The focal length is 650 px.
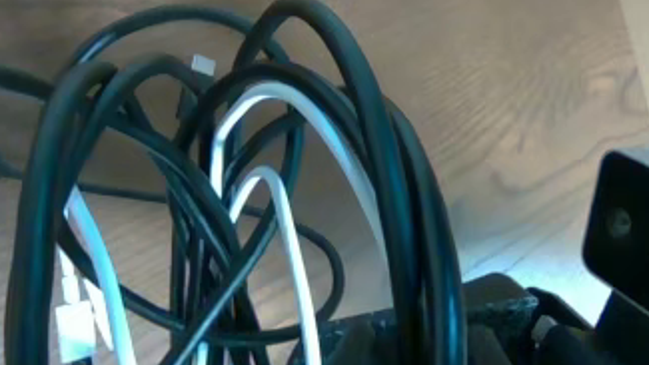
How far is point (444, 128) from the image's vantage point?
0.500 m

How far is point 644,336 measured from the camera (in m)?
0.185

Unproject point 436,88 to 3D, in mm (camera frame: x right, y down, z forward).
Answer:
(88, -74, 500)

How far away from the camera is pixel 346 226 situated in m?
0.414

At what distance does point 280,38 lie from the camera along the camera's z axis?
39.9 centimetres

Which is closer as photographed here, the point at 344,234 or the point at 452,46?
the point at 344,234

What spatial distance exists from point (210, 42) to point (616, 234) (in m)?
0.252

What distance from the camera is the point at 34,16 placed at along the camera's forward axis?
0.303 m

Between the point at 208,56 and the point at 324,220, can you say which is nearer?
the point at 208,56

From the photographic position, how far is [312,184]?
1.308 ft

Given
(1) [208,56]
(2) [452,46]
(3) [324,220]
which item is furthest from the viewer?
(2) [452,46]

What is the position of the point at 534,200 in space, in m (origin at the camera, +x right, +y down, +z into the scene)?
(0.194, 0.017, 0.583)

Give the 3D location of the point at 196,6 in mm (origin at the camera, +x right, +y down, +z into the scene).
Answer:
(-64, -90, 339)

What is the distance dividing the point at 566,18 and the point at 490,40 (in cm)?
17.7

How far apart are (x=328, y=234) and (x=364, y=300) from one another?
0.052 metres

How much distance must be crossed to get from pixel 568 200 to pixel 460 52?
8.30 inches

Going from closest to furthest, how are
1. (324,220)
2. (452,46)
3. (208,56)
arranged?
(208,56) → (324,220) → (452,46)

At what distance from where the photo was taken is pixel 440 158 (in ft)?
1.611

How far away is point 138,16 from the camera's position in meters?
0.322

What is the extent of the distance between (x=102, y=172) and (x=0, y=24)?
0.247 feet

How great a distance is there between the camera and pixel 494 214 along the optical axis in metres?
0.535

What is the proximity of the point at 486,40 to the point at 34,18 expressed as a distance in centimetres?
37.6
